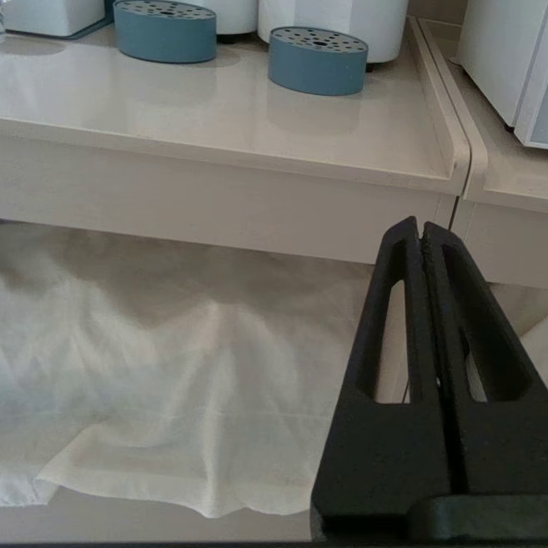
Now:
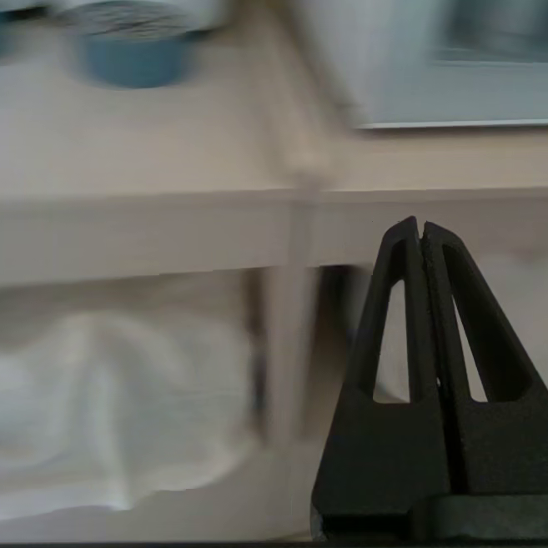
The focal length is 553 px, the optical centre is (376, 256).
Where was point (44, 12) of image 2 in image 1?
[252, 36]
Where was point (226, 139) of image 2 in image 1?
[390, 138]
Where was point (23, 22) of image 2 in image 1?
[235, 44]
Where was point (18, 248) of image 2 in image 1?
[189, 201]
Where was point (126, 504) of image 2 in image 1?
[213, 512]
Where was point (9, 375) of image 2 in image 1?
[142, 350]
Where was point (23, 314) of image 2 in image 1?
[168, 295]
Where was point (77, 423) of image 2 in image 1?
[189, 413]
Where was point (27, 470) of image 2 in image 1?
[133, 450]
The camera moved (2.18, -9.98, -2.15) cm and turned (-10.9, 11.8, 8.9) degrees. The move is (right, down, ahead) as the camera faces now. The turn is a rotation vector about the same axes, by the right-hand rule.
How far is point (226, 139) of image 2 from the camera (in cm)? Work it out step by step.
Same point in image 1: (390, 138)
Lens distortion: small
With the camera's turn undone = (390, 138) rotated by (10.9, -11.8, -8.9) degrees = (243, 27)
Parallax in y = 27 - 139 = -112 px
Pixels from centre = 27 - 256 = -229 px
Depth = (focal length * move down - pixels from centre * move ahead) / parallax = (553 * (-9.98) - (-229) * (-2.15)) / (-112) = (-5518.94 - 492.35) / (-112) = -6011.29 / (-112) = 53.7 cm
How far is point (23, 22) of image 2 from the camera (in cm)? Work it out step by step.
Same point in image 1: (235, 44)
Lens distortion: small
With the camera's turn undone = (235, 44) rotated by (10.9, -11.8, -8.9) degrees = (35, -74)
Parallax in y = -74 - 22 = -96 px
Pixels from centre = -74 - 256 = -330 px
Depth = (focal length * move down - pixels from centre * move ahead) / parallax = (553 * (-9.98) - (-330) * (-2.15)) / (-96) = (-5518.94 - 709.5) / (-96) = -6228.44 / (-96) = 64.9 cm
